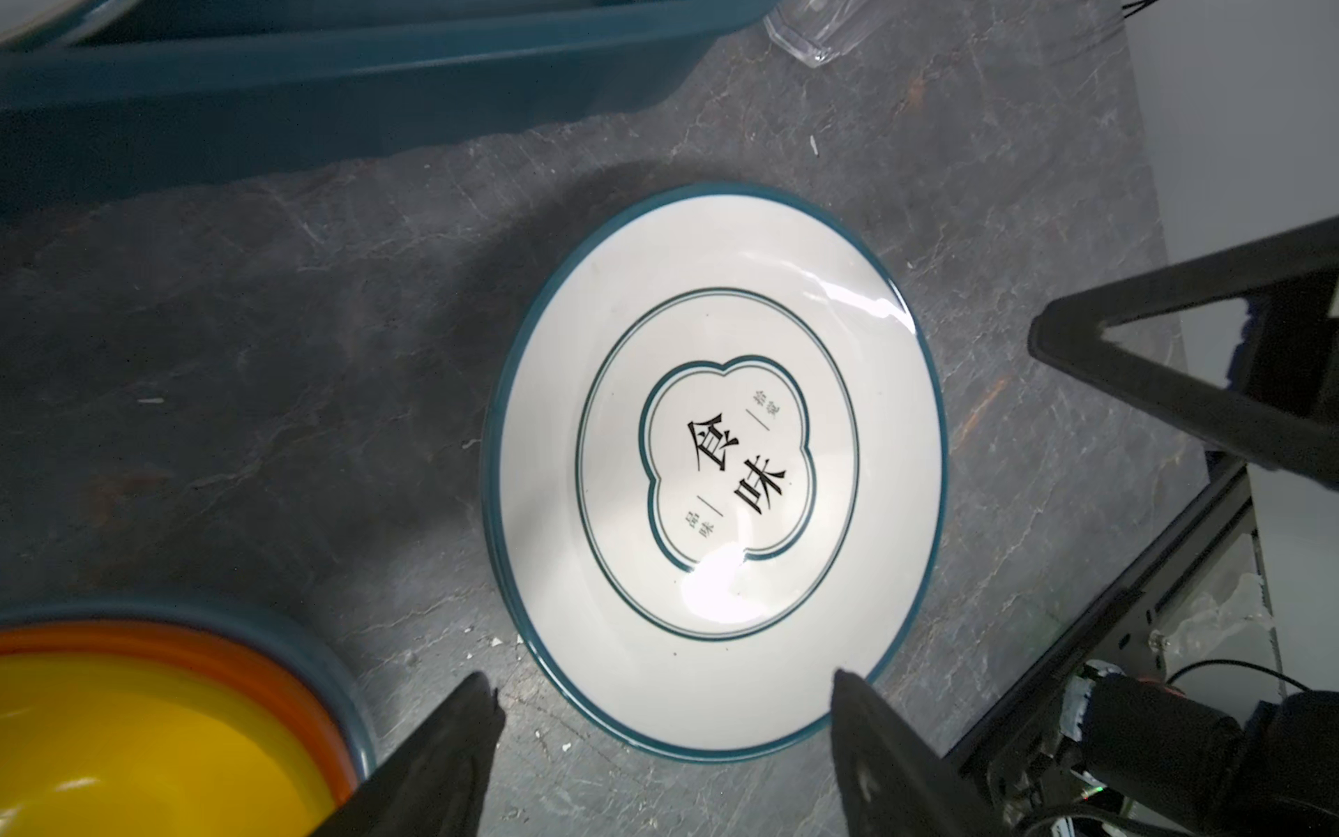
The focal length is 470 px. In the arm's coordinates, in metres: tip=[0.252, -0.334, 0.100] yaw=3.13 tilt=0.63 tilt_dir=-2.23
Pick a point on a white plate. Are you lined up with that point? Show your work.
White plate: pixel (713, 440)
Where the gripper would land if lowered vertically: (573, 590)
Offset right in the image ≈ 0.059 m
Offset up in the image ≈ 0.047 m
Image right, in the arm's axes = (cos(yaw), sin(yaw)) = (cos(3.13), sin(3.13)) = (-1.000, 0.012)
Image up, in the arm's axes = (-sin(yaw), cos(yaw)) = (-0.012, -1.000)
Move = offset right × image right + offset up × image up = 0.059 × (-1.000, 0.012) + 0.047 × (-0.012, -1.000) = (-0.060, -0.046) m
New position = tip + move = (0.252, -0.334) + (-0.060, -0.046) = (0.192, -0.380) m
Distance to move = √((-0.060)² + (-0.046)²) = 0.076 m
Lined up (within 0.02 m)? 0.076 ≥ 0.02, so no
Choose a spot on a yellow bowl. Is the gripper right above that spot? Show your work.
Yellow bowl: pixel (141, 751)
Where the gripper would land if lowered vertically: (573, 590)
Offset right in the image ≈ -0.093 m
Offset up in the image ≈ -0.009 m
Image right, in the arm's axes = (cos(yaw), sin(yaw)) = (cos(3.13), sin(3.13)) = (-1.000, 0.012)
Image up, in the arm's axes = (-sin(yaw), cos(yaw)) = (-0.012, -1.000)
Move = offset right × image right + offset up × image up = -0.093 × (-1.000, 0.012) + (-0.009) × (-0.012, -1.000) = (0.093, 0.008) m
New position = tip + move = (0.252, -0.334) + (0.093, 0.008) = (0.345, -0.326) m
Distance to move = √(0.093² + 0.008²) = 0.093 m
Lined up (within 0.02 m)? 0.093 ≥ 0.02, so no
